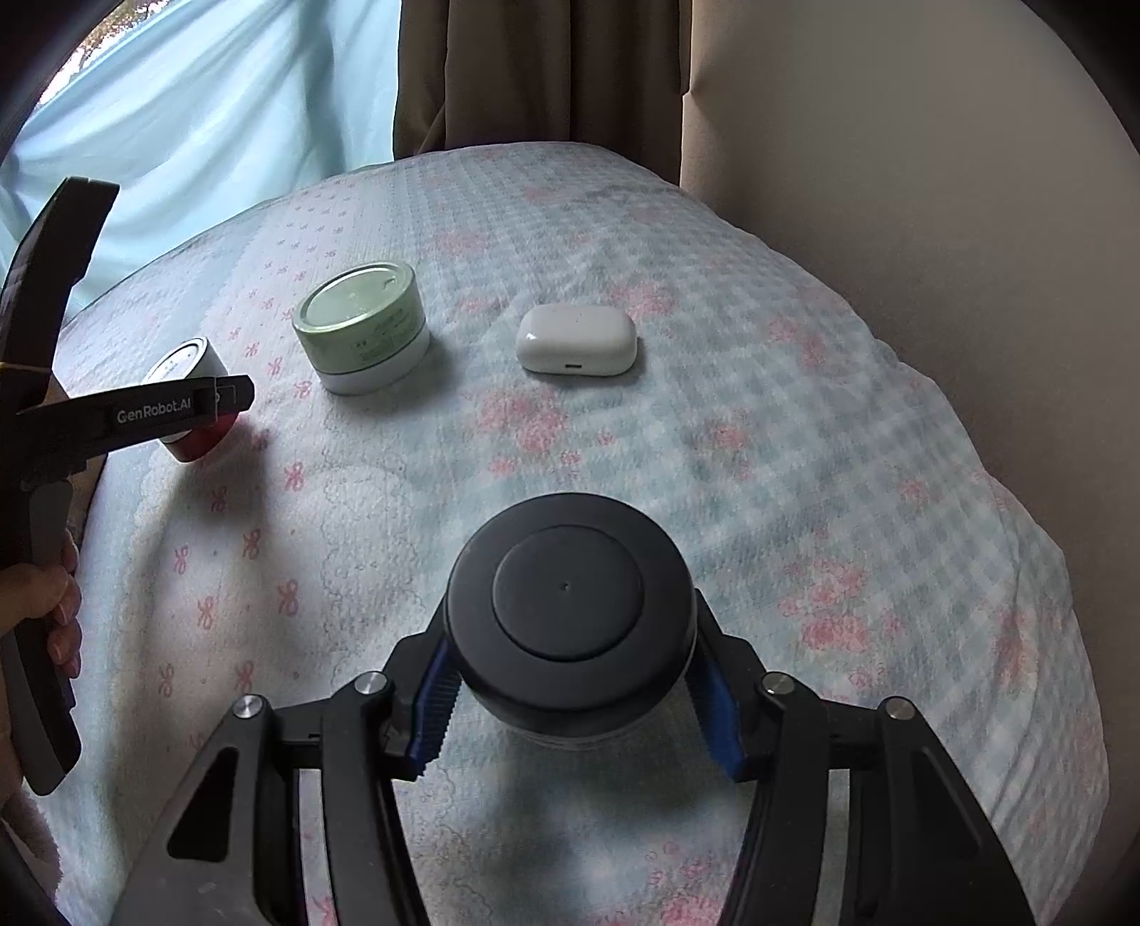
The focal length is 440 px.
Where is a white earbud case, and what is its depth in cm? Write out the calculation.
Pixel: (576, 339)
Endpoints: (516, 336), (637, 343)
Size in the image = sqrt((637 - 516)^2 + (343 - 336)^2) = 121 px
True size: about 5.8 cm
Depth = focal length * true size / size in the image = 440 * 5.8 / 121 = 21.1 cm
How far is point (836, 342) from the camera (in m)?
0.226
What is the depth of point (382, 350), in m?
0.187
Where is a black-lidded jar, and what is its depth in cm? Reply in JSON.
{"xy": [571, 613], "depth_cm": 8.1}
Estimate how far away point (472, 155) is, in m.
0.443
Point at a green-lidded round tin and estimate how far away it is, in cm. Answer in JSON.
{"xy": [364, 325], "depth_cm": 17.3}
